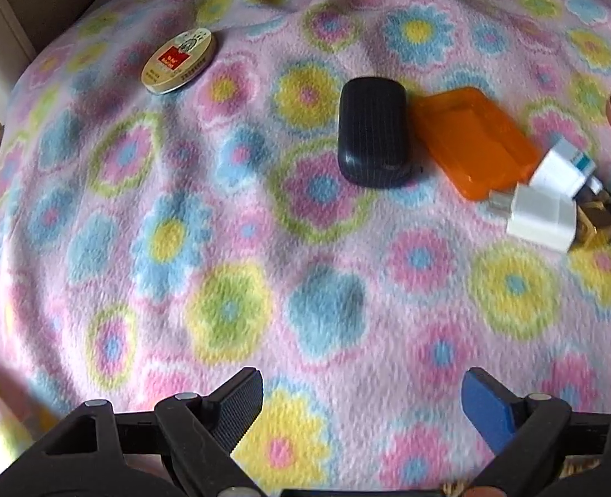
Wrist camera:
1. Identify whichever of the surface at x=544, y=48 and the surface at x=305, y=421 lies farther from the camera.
surface at x=544, y=48
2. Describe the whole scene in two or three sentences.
A soft pastel blanket covered in flowers is spread out beneath an open black gripper. Toward the far side lie a round tin, a dark rounded case, an orange translucent item and some small white objects at the right. Most of the blanket nearer the gripper is clear.
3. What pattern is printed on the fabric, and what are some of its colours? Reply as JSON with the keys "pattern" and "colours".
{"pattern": "flowers", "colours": ["pink", "blue", "yellow", "green"]}
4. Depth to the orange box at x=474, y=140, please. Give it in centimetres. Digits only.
24.3
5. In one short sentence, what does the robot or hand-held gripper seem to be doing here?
The open gripper seems to be getting ready to pick up one of the small objects.
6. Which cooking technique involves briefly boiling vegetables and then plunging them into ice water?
Blanching
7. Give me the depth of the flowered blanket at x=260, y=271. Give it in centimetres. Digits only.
23.1
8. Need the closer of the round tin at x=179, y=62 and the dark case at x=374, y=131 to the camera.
dark case
